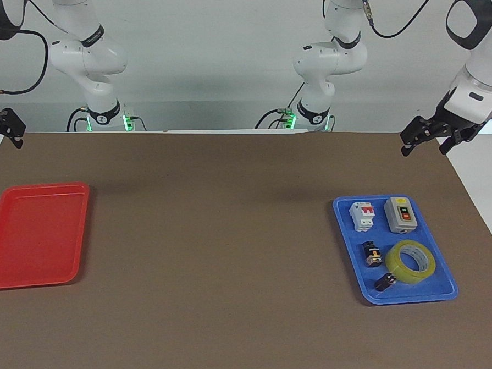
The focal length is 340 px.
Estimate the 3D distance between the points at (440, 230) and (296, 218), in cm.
43.1
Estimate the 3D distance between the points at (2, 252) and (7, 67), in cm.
116.9
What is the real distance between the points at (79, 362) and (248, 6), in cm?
149.1
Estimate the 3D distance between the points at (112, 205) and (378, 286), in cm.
79.8
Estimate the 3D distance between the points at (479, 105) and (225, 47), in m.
1.28
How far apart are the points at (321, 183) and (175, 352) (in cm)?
68.7
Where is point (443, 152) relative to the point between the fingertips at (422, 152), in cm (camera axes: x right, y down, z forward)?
4.5, 0.1, -0.4
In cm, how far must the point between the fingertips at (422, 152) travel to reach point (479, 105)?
20.7
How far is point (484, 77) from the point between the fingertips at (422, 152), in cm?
22.4
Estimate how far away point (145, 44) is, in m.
1.61
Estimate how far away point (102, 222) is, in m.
1.01
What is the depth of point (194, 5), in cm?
147.8
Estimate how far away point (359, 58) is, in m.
1.12
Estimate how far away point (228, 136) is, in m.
1.24
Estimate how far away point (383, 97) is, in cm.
192.5
